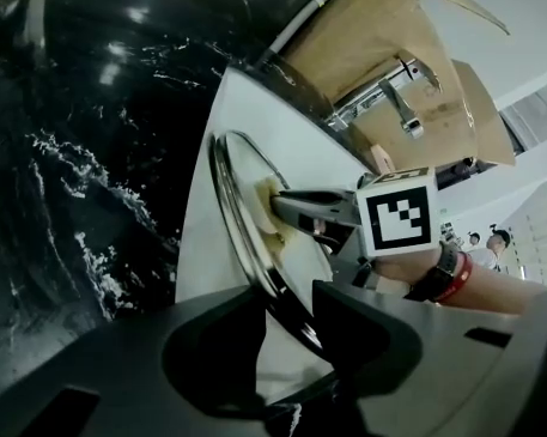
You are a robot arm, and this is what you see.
Point [141, 214] or point [402, 205]: which one is nearer the camera?
=> Point [141, 214]
Point [315, 132] from point [281, 62], distance?
=> 13 centimeters
What's the range from the camera to point [316, 156]?
=> 32 centimeters
